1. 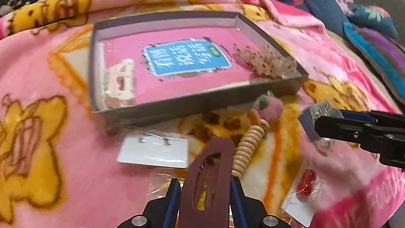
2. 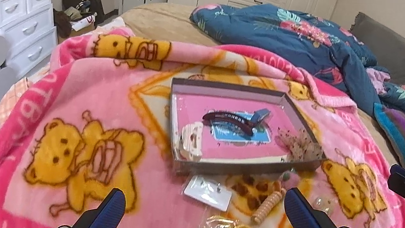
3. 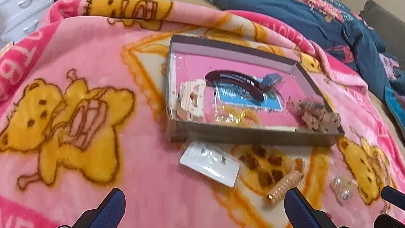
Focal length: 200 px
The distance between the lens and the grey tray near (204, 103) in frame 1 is 0.217 m.
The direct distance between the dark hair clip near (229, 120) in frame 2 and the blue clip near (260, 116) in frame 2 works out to 0.066 m.
